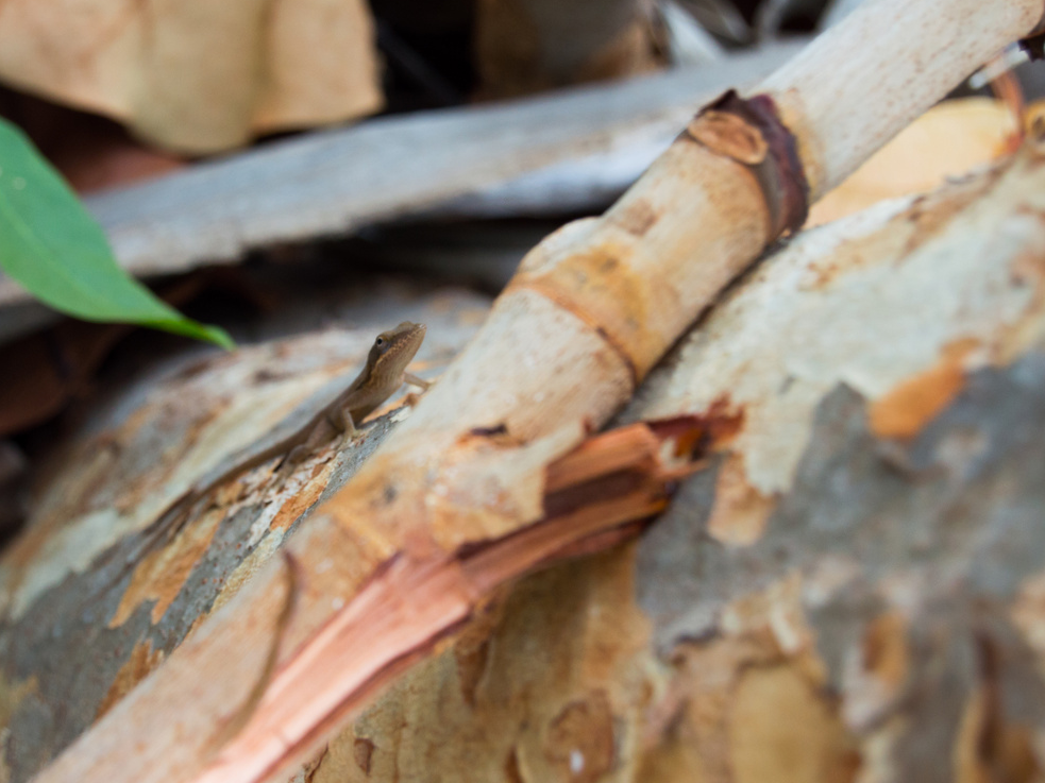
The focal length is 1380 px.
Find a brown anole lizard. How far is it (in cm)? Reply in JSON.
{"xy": [322, 421], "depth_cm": 31.7}
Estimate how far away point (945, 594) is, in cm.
18.5
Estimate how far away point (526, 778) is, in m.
0.219
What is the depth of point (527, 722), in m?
0.220
